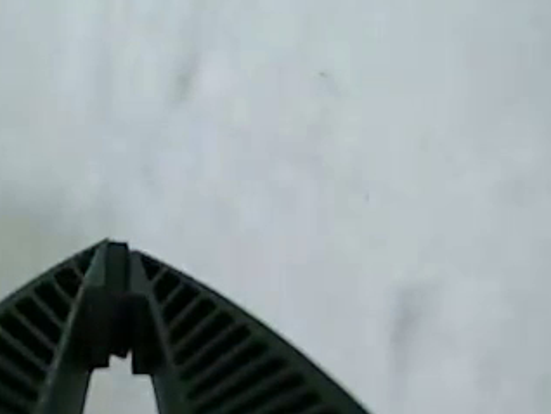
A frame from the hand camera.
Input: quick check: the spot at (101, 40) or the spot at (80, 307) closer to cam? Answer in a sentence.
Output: The spot at (80, 307) sits closer.
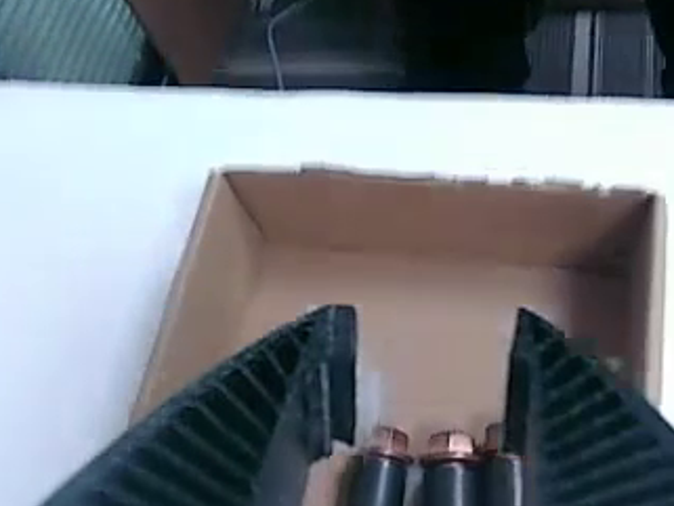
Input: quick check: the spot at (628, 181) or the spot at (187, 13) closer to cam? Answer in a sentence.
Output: The spot at (628, 181) sits closer.
